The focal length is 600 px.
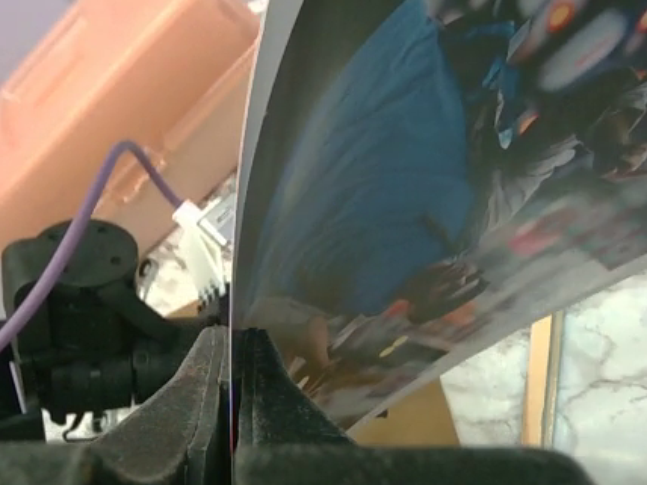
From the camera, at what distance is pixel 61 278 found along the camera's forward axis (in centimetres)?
28.8

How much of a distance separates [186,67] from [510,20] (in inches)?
21.18

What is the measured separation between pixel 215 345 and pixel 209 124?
56.9cm

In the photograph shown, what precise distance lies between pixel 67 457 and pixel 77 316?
0.970 feet

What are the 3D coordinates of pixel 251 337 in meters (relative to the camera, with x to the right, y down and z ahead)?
(-0.016, 0.021, 0.132)

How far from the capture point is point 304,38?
102 millimetres

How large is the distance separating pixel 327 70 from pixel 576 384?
42.7 cm

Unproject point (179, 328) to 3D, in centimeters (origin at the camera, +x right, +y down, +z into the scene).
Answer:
(-9.2, 5.5, 37.1)

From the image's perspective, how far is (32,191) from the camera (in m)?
0.622

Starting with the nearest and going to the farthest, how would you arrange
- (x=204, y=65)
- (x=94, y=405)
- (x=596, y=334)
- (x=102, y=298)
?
(x=102, y=298), (x=94, y=405), (x=596, y=334), (x=204, y=65)

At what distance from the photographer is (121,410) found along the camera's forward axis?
374mm

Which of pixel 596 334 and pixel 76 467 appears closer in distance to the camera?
pixel 76 467

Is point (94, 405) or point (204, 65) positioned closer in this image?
point (94, 405)

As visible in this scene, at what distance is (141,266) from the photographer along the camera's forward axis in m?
0.766

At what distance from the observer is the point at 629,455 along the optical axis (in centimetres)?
43.1

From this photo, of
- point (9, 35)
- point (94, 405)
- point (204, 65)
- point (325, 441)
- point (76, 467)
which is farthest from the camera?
point (9, 35)

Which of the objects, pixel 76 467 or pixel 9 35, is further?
pixel 9 35

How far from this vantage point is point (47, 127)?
0.613 meters

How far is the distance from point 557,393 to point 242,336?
0.400 metres

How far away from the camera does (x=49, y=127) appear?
2.004 ft

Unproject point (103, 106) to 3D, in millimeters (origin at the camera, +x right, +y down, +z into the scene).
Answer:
(-227, -140, 598)

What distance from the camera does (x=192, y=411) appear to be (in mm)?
89

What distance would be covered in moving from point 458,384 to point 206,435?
45.7 centimetres
